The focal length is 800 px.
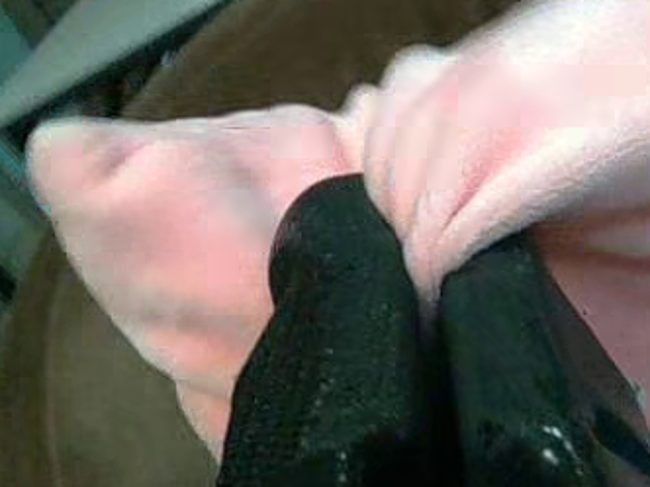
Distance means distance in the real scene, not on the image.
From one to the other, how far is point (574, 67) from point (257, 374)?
44mm

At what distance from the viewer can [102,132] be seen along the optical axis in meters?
0.118

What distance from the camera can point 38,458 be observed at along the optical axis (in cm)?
59.3

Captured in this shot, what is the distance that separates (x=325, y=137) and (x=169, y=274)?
2.9 centimetres

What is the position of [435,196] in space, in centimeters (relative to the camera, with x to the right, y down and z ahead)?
(1.1, -0.4, 7.5)

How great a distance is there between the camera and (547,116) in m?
0.076

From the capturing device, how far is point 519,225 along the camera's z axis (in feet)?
0.239

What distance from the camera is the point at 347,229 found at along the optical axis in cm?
7.7

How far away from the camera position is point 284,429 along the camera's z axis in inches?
2.44

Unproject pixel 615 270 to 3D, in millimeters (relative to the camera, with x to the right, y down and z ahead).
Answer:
(32, 3, 87)

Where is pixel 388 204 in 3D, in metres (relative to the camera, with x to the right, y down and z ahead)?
(0.006, -0.004, 0.080)

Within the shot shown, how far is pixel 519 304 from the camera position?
0.067 meters

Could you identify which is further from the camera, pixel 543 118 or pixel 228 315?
pixel 228 315

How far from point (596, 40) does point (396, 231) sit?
0.030m

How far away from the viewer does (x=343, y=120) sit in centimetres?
11.2

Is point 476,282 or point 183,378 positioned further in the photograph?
point 183,378

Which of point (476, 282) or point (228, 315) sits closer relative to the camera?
point (476, 282)

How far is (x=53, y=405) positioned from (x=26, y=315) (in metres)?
0.088

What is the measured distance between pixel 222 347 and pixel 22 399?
556 mm

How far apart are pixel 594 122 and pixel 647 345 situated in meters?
0.033

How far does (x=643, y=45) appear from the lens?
79 mm
